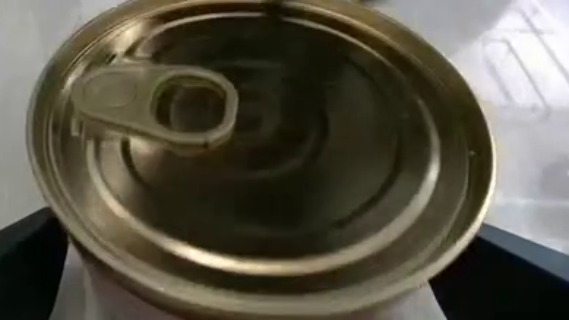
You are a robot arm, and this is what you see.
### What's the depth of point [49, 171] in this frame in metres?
Its depth is about 0.076 metres.

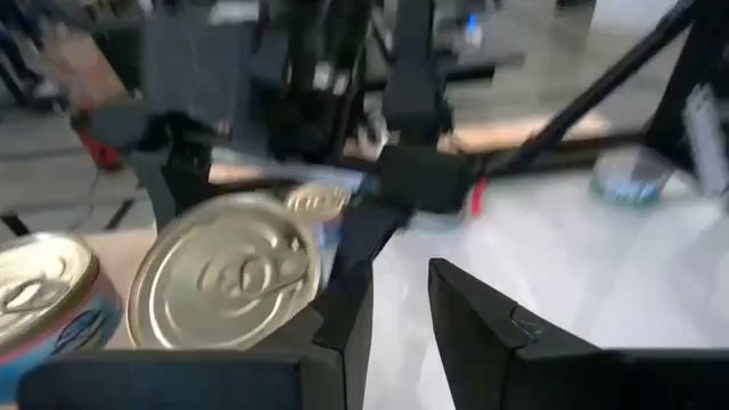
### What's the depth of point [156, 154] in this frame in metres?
Its depth is about 0.173 metres.

